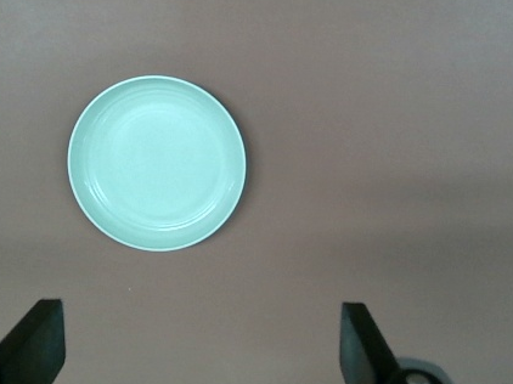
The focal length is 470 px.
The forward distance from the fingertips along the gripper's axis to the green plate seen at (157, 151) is 38.0 centimeters.
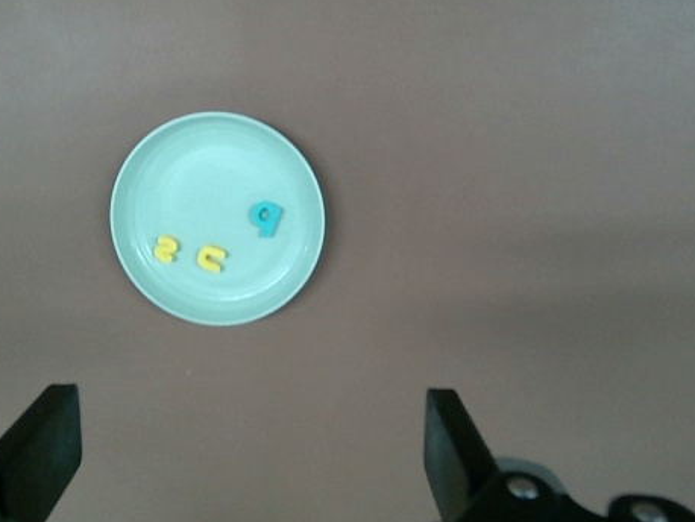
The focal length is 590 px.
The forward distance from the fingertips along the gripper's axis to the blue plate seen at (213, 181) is 39.5 centimeters.
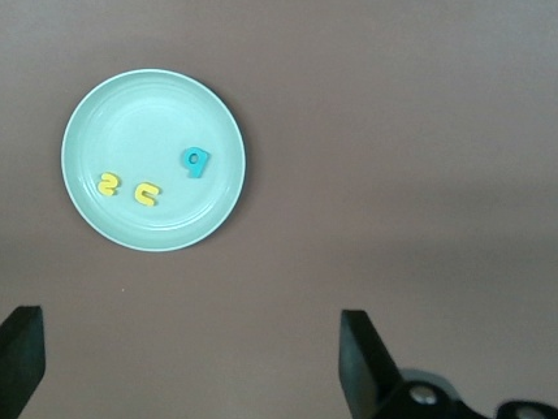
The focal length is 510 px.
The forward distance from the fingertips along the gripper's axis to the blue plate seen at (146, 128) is 39.6 centimeters.
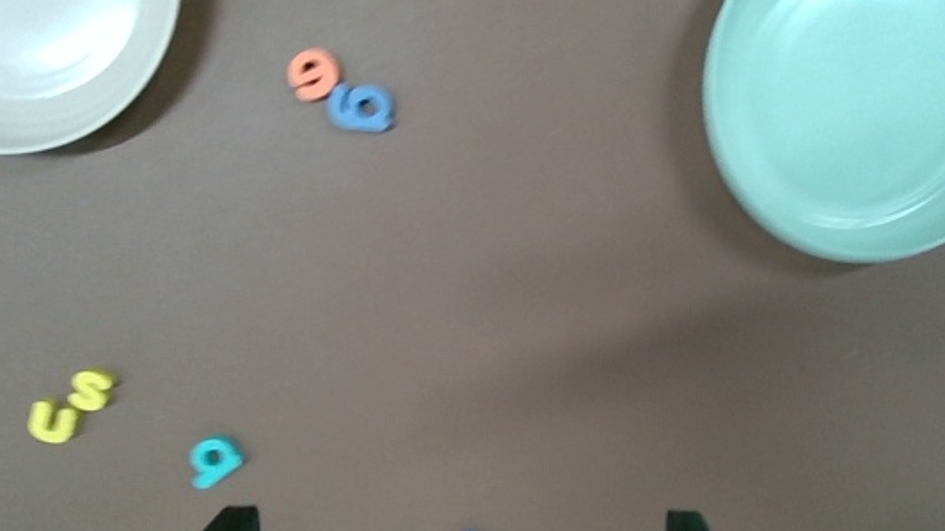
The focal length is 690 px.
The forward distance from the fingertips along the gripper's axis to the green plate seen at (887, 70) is 24.3 centimeters.
